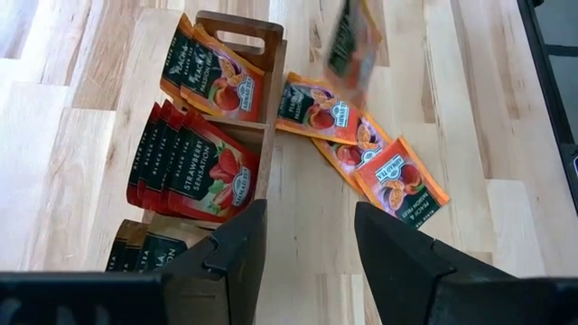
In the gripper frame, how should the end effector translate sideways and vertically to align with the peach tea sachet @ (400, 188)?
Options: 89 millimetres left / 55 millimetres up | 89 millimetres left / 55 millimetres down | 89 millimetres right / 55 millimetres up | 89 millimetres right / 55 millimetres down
89 millimetres right / 55 millimetres down

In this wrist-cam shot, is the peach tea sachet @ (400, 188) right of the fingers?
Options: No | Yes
Yes

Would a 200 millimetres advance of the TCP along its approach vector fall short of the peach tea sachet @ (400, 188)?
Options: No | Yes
No

